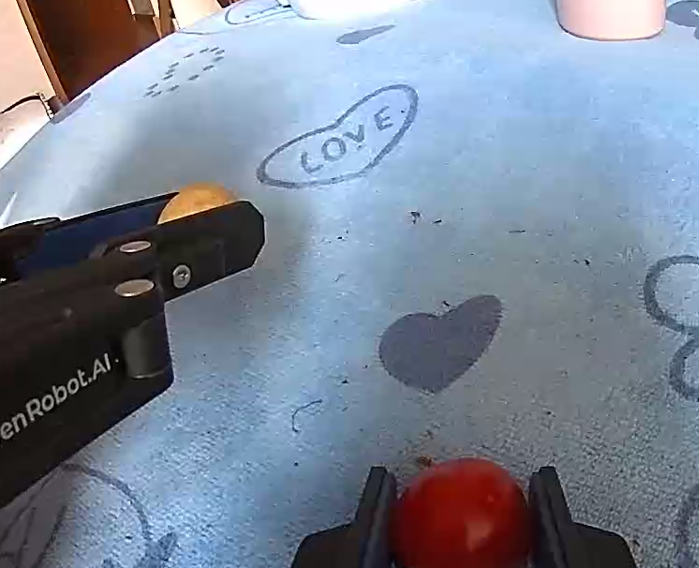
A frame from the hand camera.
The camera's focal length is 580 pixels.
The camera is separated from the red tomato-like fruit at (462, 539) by 0.098 meters.
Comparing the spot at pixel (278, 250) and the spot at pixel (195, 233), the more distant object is the spot at pixel (278, 250).
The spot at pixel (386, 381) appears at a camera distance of 0.156 meters.
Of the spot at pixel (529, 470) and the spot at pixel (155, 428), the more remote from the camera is the spot at pixel (155, 428).
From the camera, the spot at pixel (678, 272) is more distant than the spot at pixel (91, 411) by 0.070 meters.
